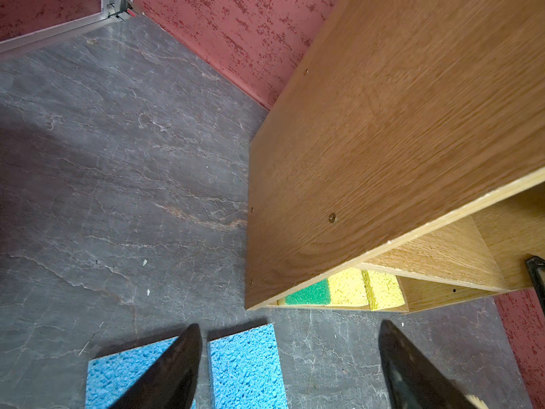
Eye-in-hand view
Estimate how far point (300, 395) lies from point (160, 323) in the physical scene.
Estimated: 176 millimeters.

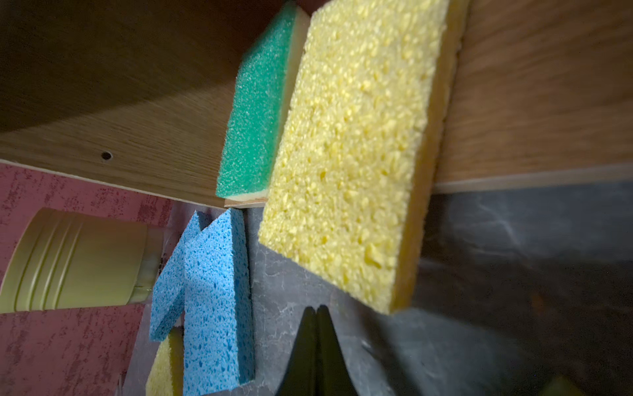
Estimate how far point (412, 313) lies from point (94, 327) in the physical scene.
Estimated: 614 millimeters.

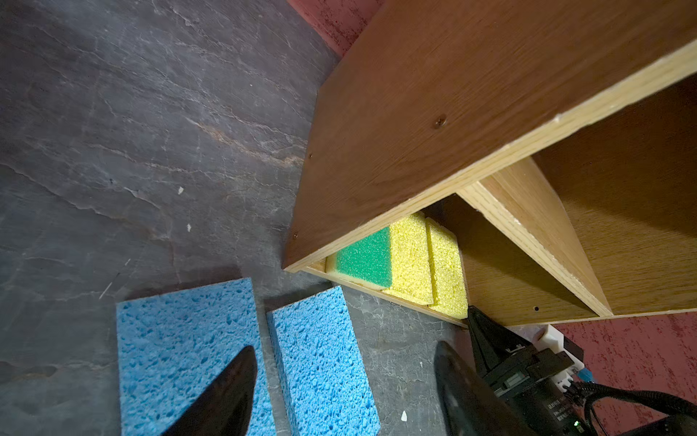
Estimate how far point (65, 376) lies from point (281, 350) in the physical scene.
Estimated: 114 millimeters.

